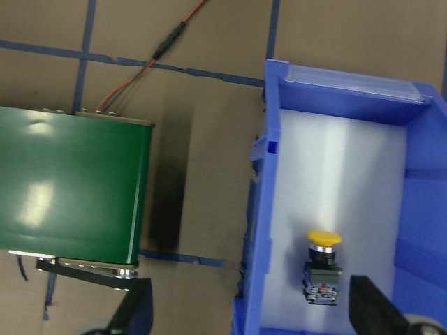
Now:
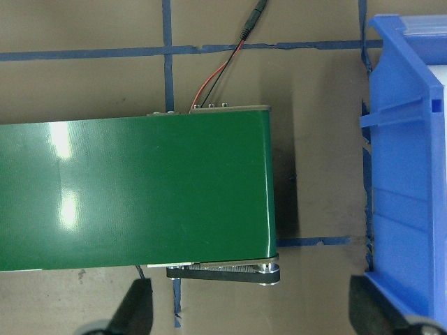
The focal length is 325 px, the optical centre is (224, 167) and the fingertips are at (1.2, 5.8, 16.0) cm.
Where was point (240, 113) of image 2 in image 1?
[122, 124]
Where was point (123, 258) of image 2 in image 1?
out of view
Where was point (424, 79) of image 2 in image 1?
[268, 121]
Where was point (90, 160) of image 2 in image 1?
out of view
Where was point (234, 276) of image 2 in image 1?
[92, 276]
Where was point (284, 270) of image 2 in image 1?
[158, 282]
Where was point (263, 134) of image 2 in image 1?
[142, 147]
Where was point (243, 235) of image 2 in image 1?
[106, 238]
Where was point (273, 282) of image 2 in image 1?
[126, 288]
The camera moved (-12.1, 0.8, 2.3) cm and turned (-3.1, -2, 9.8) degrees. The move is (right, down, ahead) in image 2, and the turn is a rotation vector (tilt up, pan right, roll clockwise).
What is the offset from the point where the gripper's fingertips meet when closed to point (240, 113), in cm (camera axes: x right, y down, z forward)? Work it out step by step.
Same point in image 1: (122, 124)
Lens distortion: small
Without the rotation = (122, 124) rotated by (3.1, 2, -9.8) degrees = (126, 124)
Shift in x = 126 - 240 = -114 px
Pixels from centre = 126 - 224 = -98 px
Depth = (focal length · move right - pixels from centre · move ahead) / shift = (325 · (-12.1) - (-98) · 2.3) / (-114) = (-3932.5 - (-225.4)) / (-114) = -3707.1 / (-114) = 32.5 cm
Right of the camera = (x - centre x) · depth / focal length = (240 - 224) · 32.5 / 325 = 1.6 cm
Down from the camera = (y - centre y) · depth / focal length = (113 - 167) · 32.5 / 325 = -5.4 cm
Offset = (right, down, depth) - fingertips = (1.6, -5.4, 32.5) - (1.2, 5.8, 16.0) = (0.4, -11.2, 16.5) cm
Would the fingertips close on that exact spot? no
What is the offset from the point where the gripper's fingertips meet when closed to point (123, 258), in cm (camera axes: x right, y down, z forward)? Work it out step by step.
Same point in image 1: out of view, so can't triangulate
Depth ≈ 33.1 cm
Right of the camera = (x - centre x) · depth / focal length = (123 - 224) · 33.1 / 325 = -10.3 cm
Down from the camera = (y - centre y) · depth / focal length = (258 - 167) · 33.1 / 325 = 9.3 cm
Offset = (right, down, depth) - fingertips = (-10.3, 9.3, 33.1) - (1.2, 5.8, 16.0) = (-11.5, 3.5, 17.1) cm
Would the fingertips close on that exact spot? no
